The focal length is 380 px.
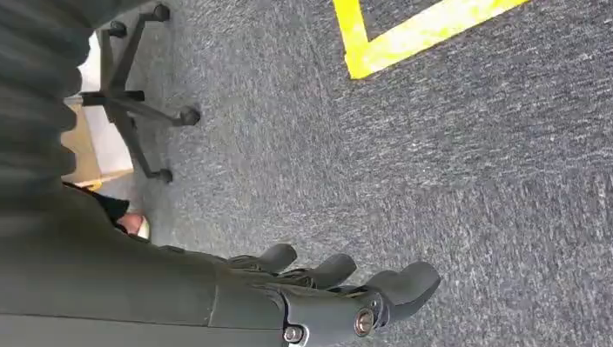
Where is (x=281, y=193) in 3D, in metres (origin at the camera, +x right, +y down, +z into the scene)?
(-0.066, 0.055, 1.038)

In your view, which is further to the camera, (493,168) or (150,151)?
(150,151)

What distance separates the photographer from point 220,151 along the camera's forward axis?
47.81 inches

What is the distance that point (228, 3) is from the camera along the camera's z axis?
103.9 centimetres

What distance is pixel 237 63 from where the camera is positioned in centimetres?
106.6

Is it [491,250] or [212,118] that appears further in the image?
[212,118]

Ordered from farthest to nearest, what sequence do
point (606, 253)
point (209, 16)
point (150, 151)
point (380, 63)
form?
point (150, 151)
point (209, 16)
point (380, 63)
point (606, 253)

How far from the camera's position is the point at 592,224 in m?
0.527

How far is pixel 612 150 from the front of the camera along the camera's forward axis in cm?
49.5

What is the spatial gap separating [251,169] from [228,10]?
0.440 m

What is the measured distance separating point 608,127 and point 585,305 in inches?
10.87

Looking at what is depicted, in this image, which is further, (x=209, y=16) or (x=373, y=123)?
(x=209, y=16)

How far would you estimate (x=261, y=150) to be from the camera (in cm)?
106.2

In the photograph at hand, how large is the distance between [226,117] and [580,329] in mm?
984

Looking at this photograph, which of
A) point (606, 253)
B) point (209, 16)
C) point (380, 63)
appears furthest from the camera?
point (209, 16)

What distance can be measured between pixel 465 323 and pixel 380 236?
24.0 cm

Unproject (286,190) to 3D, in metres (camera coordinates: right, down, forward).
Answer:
(-0.051, 0.045, 1.019)

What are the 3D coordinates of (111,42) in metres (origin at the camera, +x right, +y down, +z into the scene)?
(-0.787, -0.533, 1.574)

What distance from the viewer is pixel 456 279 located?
2.298 ft

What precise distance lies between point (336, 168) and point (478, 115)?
34.6 cm

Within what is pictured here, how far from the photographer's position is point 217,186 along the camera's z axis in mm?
1268

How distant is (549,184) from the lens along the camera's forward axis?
1.834 ft

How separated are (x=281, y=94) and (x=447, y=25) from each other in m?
0.450
